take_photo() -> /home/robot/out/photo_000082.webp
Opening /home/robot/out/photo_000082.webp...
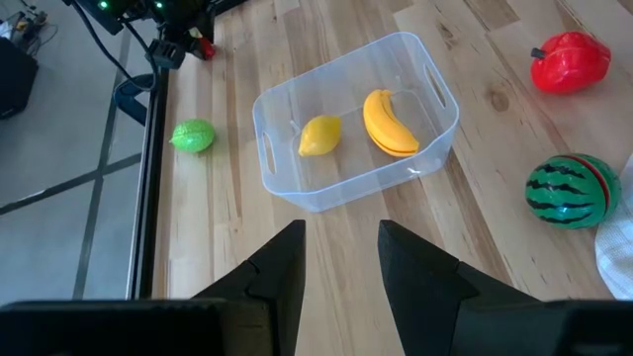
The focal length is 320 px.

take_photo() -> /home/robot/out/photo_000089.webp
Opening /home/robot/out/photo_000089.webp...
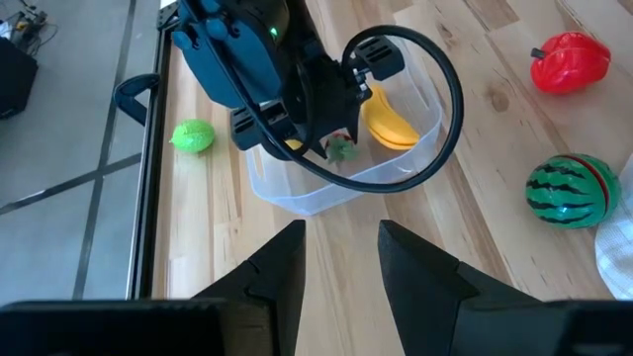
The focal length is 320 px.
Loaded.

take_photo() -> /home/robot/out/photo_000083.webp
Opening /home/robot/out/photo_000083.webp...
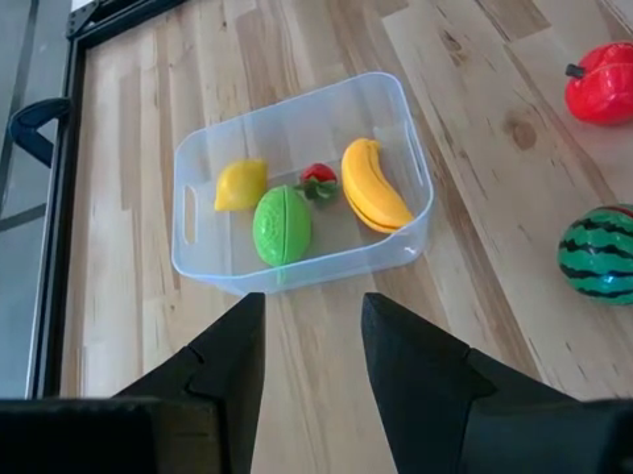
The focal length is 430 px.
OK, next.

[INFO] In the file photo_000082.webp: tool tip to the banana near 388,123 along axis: 9.7 inches
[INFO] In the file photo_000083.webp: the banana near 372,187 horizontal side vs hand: Right
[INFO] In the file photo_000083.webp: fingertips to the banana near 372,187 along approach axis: 9.2 inches
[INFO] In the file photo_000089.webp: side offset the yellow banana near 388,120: 2.5 inches to the right
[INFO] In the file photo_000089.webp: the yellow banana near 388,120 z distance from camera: 13.6 inches
